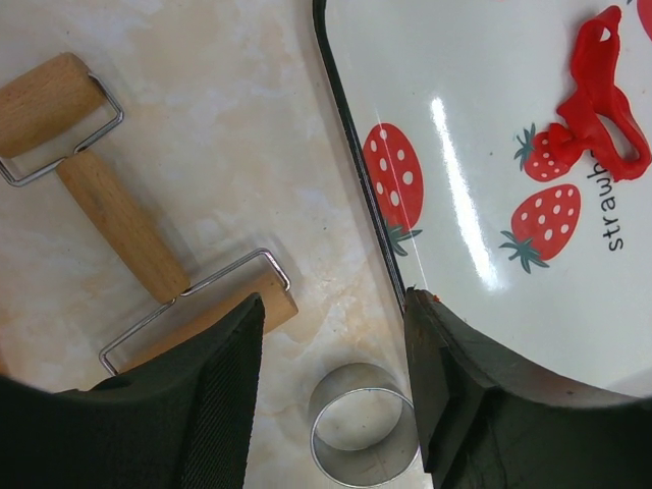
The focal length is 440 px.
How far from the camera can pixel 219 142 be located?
25.7 cm

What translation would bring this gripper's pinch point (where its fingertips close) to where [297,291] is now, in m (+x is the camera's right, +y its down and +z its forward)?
(-0.022, 0.011, 0.130)

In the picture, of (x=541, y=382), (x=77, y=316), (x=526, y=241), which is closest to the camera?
(x=541, y=382)

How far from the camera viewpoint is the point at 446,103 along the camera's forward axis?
0.268 metres

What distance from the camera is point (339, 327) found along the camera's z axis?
0.941 feet

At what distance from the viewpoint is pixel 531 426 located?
54 mm

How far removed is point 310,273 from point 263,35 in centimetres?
14.2

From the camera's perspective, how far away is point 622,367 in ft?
1.053

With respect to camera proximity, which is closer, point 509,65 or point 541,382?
point 541,382

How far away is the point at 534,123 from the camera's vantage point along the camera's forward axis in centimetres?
27.8

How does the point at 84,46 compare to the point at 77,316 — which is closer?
the point at 84,46

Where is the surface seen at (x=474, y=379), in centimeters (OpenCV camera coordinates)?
(2.7, 2.5, 8.0)

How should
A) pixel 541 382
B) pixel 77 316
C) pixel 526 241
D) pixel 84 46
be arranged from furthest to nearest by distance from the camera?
pixel 526 241, pixel 77 316, pixel 84 46, pixel 541 382

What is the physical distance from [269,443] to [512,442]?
0.872ft

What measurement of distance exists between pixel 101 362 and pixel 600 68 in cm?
35.0

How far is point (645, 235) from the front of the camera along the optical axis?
0.303 meters

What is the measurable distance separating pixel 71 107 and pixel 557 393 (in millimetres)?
241

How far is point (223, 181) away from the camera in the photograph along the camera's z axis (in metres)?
0.261

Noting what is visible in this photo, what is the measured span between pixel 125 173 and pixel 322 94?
4.80 inches

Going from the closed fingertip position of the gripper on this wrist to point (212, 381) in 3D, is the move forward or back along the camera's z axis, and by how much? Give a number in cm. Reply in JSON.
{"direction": "back", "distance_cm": 6.9}

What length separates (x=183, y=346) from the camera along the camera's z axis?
0.097 m

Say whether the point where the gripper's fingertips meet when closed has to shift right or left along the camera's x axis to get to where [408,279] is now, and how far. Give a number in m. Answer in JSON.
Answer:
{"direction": "right", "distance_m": 0.048}

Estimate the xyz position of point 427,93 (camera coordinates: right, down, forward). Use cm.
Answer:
(6.2, -9.2, 26.6)

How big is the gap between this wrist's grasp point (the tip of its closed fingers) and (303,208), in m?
0.129

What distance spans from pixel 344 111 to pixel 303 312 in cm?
12.6

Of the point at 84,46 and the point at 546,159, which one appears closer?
the point at 84,46

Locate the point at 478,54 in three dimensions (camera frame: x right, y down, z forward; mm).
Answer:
(93, -116, 265)
